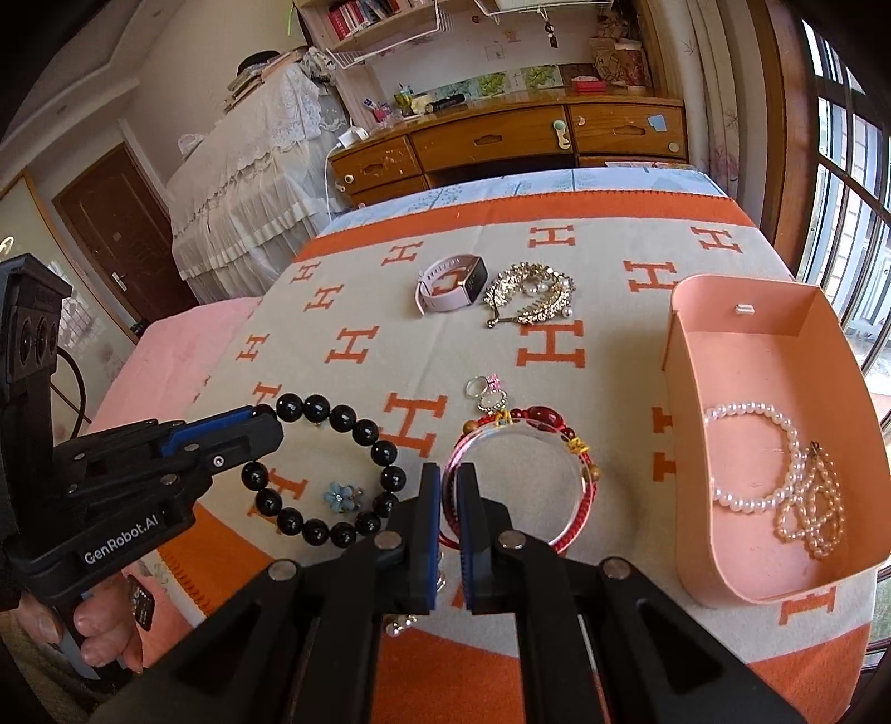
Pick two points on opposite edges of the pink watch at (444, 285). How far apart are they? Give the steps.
Real span ≈ 6.5 cm
Opposite edges: (415, 295), (487, 272)
Span in pixels = √((487 − 415)² + (295 − 272)²) = 76 px
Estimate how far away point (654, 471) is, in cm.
14.9
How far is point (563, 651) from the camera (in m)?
0.042
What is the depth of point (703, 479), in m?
0.099
